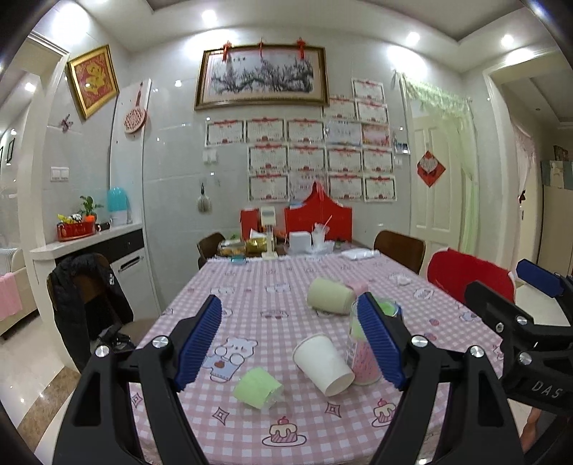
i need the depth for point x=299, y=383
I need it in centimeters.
It's roughly 29.8cm from the lens.

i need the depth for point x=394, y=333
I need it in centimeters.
It's roughly 7.9cm from the lens.

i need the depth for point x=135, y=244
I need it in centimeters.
It's roughly 130.3cm from the lens.

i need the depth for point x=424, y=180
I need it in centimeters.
It's roughly 214.2cm from the lens.

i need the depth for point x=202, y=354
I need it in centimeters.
It's roughly 8.4cm from the lens.

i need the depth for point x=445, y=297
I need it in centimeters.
It's roughly 52.5cm from the lens.

